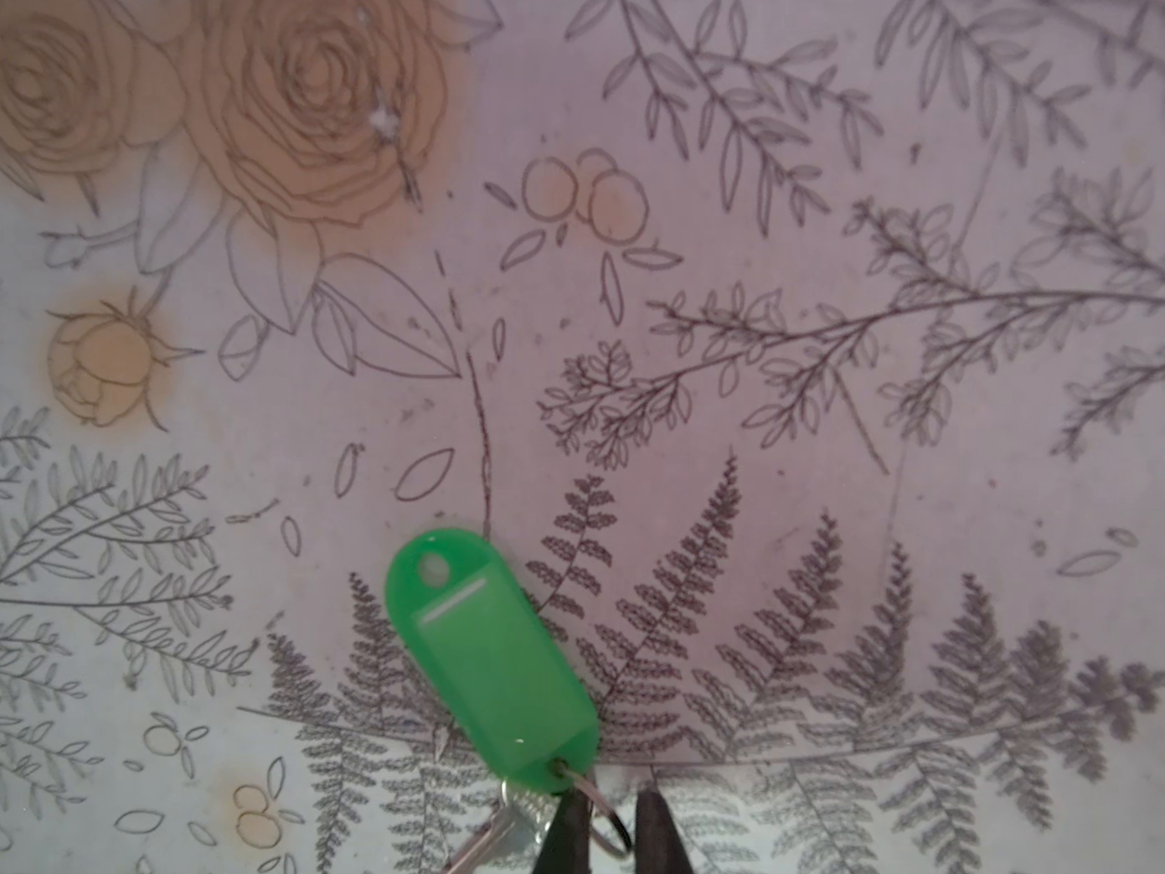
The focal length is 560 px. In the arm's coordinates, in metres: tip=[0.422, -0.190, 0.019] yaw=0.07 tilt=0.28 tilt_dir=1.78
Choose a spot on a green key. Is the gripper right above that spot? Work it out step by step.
Green key: at (488, 659)
Spot straight below the gripper: (609, 787)
Offset right in the picture ≈ -0.020 m
Offset up in the picture ≈ 0.025 m
Picture right, in the arm's axes = (cos(yaw), sin(yaw)) = (cos(0.07), sin(0.07)) = (0.998, 0.070)
Picture up, in the arm's axes = (-sin(yaw), cos(yaw)) = (-0.070, 0.998)
Move = offset right × picture right + offset up × picture up = -0.020 × (0.998, 0.070) + 0.025 × (-0.070, 0.998) = (-0.022, 0.024) m
New position = tip + move = (0.422, -0.190) + (-0.022, 0.024) = (0.400, -0.166) m
Length of the move = √((-0.022)² + 0.024²) = 0.033 m
Lined up (within 0.02 m)? 0.033 ≥ 0.02, so no
